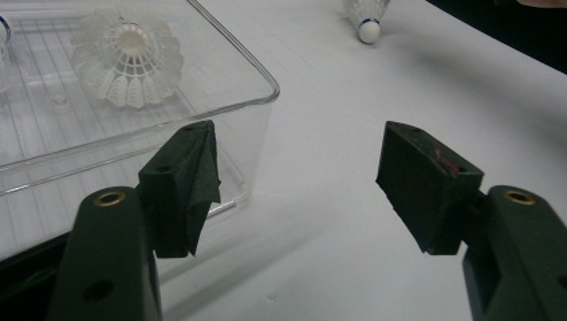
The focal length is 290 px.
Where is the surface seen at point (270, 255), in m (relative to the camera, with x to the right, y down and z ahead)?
(-0.007, 0.051, 0.154)

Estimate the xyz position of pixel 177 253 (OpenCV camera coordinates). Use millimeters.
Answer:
(-29, 25, 79)

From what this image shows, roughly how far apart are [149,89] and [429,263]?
221mm

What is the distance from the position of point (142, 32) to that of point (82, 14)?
13.8 cm

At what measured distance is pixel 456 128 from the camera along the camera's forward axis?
28.8 cm

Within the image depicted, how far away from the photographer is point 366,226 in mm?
182

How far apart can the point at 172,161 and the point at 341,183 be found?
14.4cm

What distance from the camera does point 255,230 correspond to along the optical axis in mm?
162

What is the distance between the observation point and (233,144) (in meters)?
0.129

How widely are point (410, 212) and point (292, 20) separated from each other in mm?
349

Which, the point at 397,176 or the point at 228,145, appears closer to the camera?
the point at 397,176

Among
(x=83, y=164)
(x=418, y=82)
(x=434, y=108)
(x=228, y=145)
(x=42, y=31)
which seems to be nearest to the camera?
(x=83, y=164)

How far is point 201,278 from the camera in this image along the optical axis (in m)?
0.138

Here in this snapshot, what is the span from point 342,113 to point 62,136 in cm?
20.8

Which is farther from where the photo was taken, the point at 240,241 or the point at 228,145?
the point at 240,241

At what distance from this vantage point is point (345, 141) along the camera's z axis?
234mm

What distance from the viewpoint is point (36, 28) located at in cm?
24.2

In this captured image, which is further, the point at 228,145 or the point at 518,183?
the point at 518,183

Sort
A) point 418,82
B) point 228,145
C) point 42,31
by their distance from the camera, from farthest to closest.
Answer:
point 418,82
point 42,31
point 228,145

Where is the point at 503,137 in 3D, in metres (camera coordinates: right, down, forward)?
(0.225, -0.023, 0.294)

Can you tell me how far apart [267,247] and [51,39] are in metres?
0.248

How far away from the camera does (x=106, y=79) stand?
0.199 meters

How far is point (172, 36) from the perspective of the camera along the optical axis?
19.0cm
